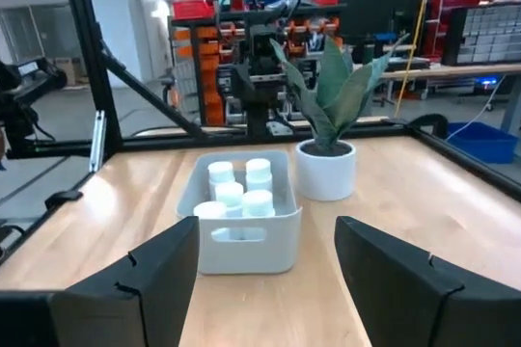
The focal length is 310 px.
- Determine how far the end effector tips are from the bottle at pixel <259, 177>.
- 31.5 cm.
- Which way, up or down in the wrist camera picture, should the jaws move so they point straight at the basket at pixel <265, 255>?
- Down.
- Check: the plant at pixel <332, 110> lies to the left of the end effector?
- No.
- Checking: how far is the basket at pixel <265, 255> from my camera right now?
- 33.5 cm.
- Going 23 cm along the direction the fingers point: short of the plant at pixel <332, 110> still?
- Yes.
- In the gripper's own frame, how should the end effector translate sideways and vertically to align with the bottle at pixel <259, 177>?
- Right 2.0 cm; down 9.6 cm.
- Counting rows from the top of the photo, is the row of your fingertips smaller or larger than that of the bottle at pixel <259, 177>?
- Larger.
